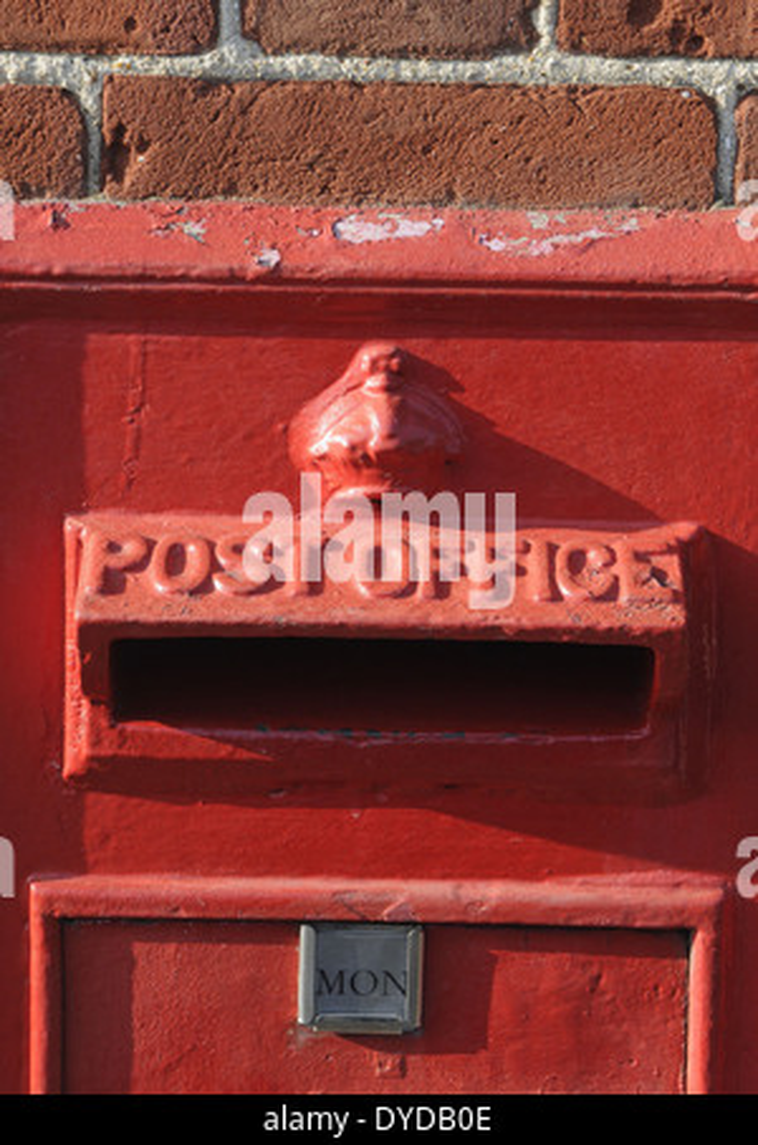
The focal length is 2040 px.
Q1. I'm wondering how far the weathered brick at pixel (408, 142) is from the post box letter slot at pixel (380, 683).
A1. 7.6 inches.

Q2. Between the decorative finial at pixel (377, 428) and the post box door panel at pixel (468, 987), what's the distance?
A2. 7.8 inches.

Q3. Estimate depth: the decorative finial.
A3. 27.5 inches.

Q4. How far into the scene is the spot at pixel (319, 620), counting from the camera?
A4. 26.4 inches.

